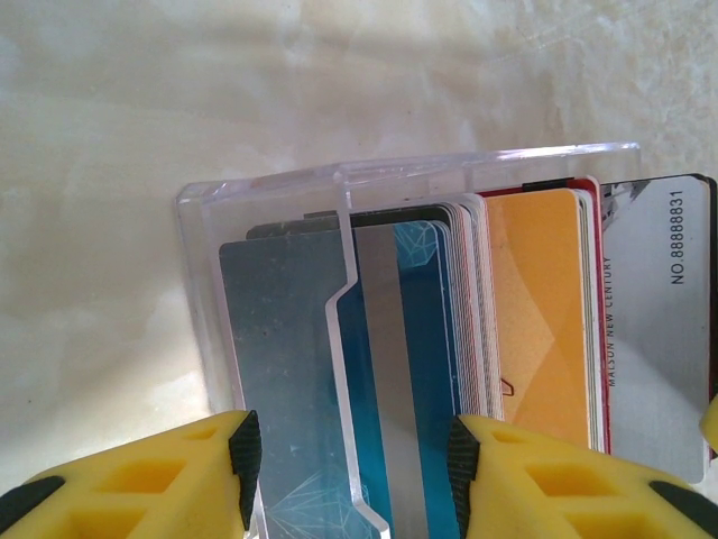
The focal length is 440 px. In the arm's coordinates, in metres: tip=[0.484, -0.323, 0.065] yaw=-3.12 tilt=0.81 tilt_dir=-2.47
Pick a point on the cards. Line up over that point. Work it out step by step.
Cards: at (539, 316)
Spot straight below the gripper: (331, 423)
Offset right in the image ≈ 0.042 m
Offset up in the image ≈ 0.024 m
Image right, in the arm's axes = (cos(yaw), sin(yaw)) = (cos(-3.12), sin(-3.12)) = (-1.000, -0.022)
Image up, in the arm's axes = (-sin(yaw), cos(yaw)) = (0.022, -1.000)
Move = offset right × image right + offset up × image up = 0.042 × (-1.000, -0.022) + 0.024 × (0.022, -1.000) = (-0.041, -0.025) m
Target = tip + move = (0.484, -0.323) + (-0.041, -0.025) = (0.443, -0.348) m
Distance to move = √((-0.041)² + (-0.025)²) = 0.048 m
Lined up before the move (within 0.02 m)? 0.048 ≥ 0.02, so no
